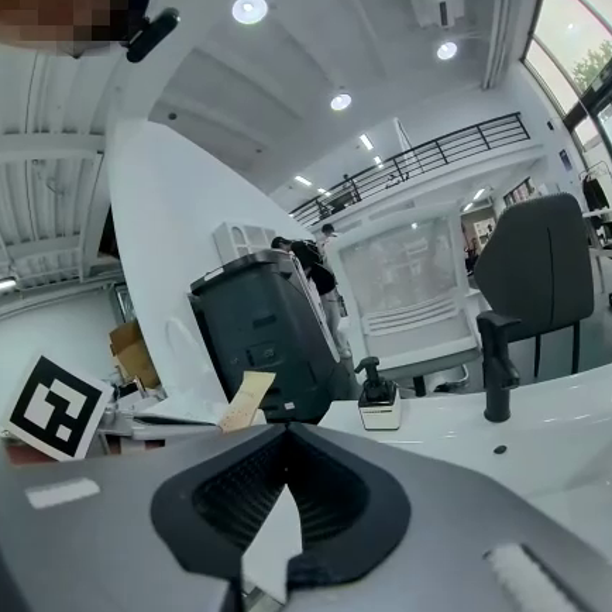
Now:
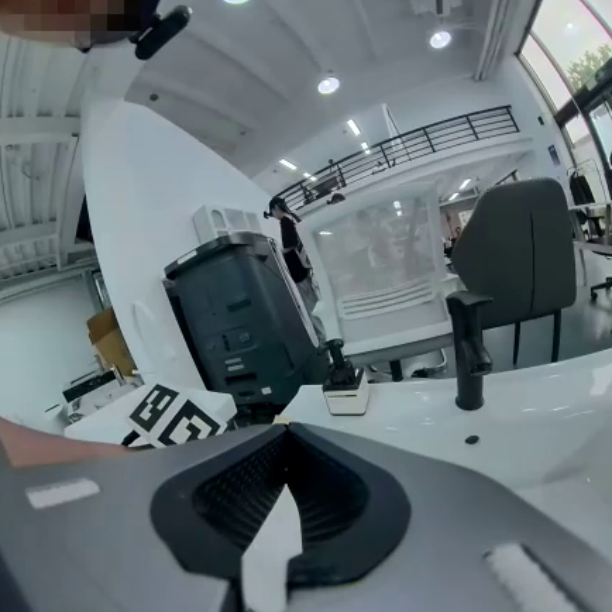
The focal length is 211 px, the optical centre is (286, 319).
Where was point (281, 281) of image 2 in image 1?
[303, 297]
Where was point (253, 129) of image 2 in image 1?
[268, 147]
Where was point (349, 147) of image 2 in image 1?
[362, 162]
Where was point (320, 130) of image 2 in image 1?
[334, 146]
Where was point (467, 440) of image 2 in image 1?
[495, 451]
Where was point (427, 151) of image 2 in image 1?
[440, 163]
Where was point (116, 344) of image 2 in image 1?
[138, 356]
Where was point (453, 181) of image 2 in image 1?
[467, 192]
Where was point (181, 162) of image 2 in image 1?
[201, 181]
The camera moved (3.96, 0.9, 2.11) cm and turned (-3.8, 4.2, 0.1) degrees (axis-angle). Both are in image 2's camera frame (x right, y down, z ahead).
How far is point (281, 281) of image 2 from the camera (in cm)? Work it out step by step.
Match in image 1: (303, 297)
Lens distortion: small
Corrected for the turn = (303, 297) rotated by (3.8, -4.2, -0.1) degrees = (288, 283)
Disparity in x = 288 - 281 = 7 px, too small to triangulate
Depth by eye ≈ 113.9 cm
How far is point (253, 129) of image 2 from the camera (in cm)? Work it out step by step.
Match in image 1: (268, 147)
Lens distortion: too large to triangulate
Depth by eye ≈ 438.5 cm
